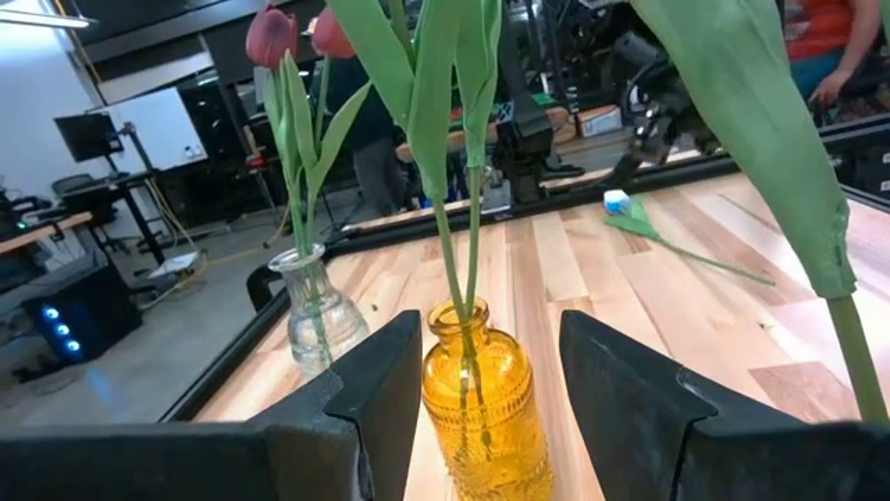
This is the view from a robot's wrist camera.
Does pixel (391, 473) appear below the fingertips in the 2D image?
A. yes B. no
A
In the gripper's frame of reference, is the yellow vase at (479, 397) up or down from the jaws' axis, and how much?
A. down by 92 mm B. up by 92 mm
A
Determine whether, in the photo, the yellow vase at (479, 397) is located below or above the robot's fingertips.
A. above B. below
B
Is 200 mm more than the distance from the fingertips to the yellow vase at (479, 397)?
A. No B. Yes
B
